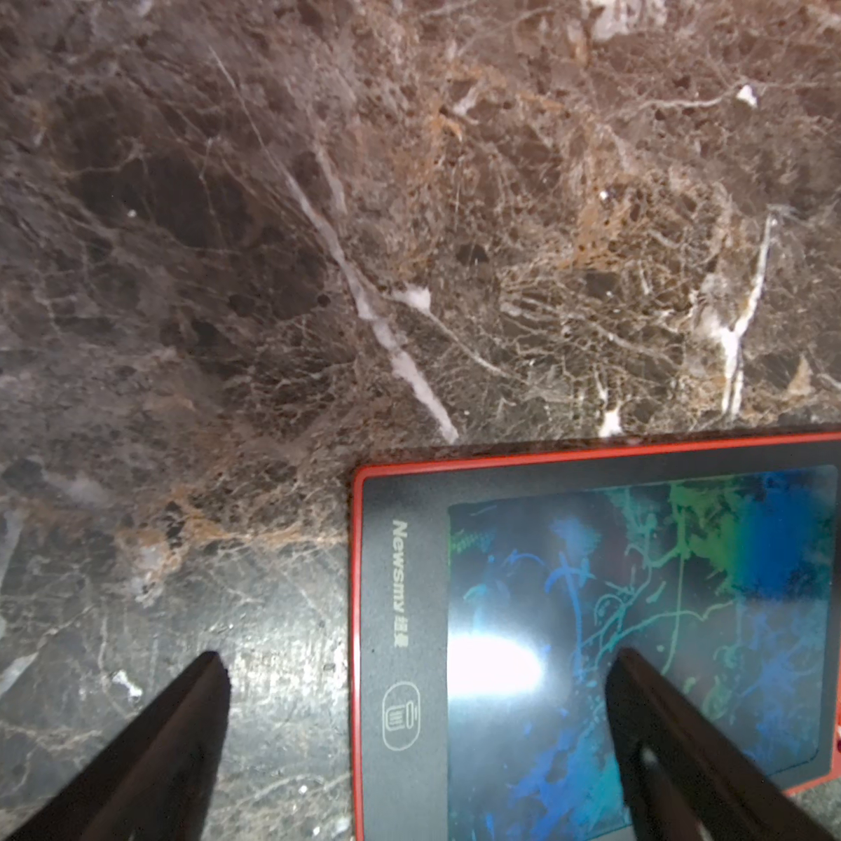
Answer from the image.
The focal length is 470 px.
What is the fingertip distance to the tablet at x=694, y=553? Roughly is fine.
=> around 5 inches
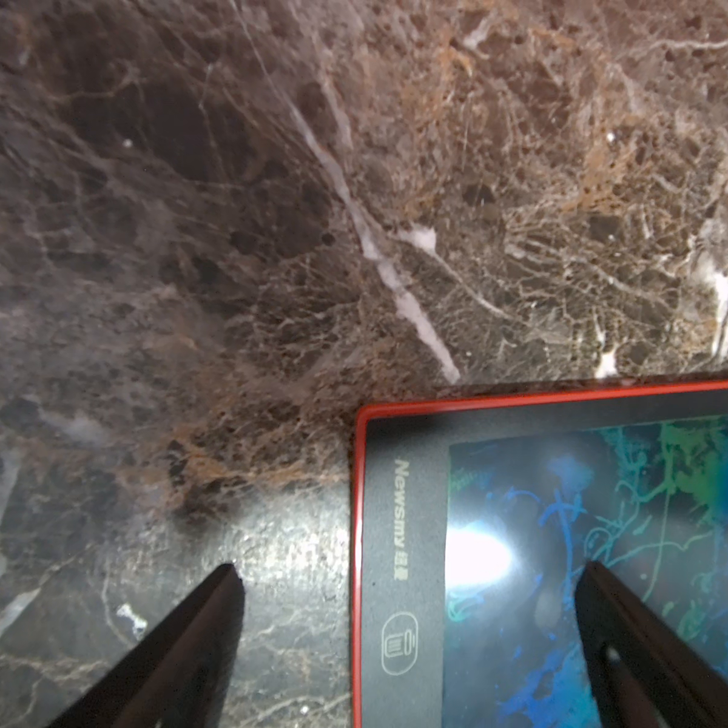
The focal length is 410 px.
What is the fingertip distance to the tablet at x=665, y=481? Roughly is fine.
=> around 4 inches
